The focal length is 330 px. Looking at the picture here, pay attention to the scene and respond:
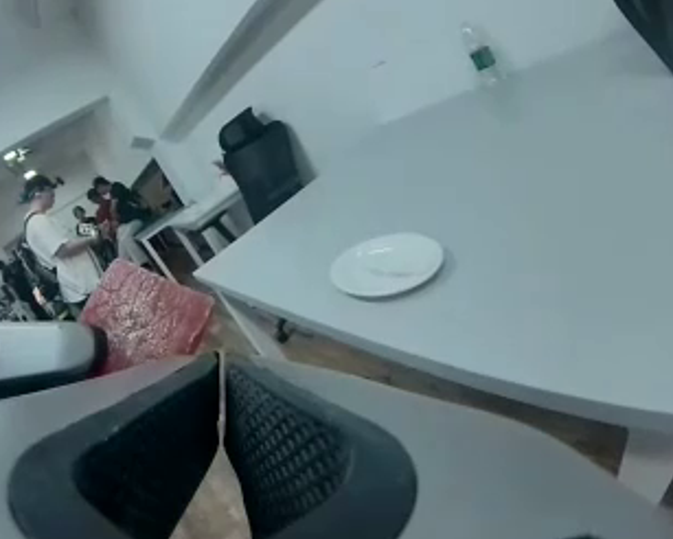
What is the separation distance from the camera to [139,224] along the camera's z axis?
331.6cm

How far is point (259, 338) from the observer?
0.995 metres

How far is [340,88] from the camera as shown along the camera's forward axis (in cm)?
134.4

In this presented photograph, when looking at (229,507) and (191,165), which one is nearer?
(229,507)

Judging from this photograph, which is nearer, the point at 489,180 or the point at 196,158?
the point at 489,180

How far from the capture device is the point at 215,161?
2.195 metres

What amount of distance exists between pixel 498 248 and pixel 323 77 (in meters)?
1.290

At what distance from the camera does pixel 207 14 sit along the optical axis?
1.212 metres

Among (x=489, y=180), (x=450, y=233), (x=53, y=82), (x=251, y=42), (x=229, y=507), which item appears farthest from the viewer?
(x=53, y=82)

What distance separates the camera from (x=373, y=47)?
1.119 metres

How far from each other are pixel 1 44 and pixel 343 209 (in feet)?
11.144

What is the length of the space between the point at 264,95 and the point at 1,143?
2315 mm

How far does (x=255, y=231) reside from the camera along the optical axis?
3.165 feet

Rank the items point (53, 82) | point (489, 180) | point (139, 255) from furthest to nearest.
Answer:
1. point (139, 255)
2. point (53, 82)
3. point (489, 180)

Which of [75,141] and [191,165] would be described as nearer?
[191,165]

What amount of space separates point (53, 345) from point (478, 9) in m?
1.229

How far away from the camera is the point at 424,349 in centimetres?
32.1

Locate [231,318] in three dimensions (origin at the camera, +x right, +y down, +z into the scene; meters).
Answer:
(-0.712, 0.362, 2.259)

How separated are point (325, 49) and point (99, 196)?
2996mm

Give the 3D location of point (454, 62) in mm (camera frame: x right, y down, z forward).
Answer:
(438, -661, 1009)

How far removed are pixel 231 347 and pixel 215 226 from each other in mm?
749

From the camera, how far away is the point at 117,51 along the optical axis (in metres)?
1.920

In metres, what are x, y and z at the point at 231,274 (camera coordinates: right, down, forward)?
(-0.236, 0.017, 0.738)
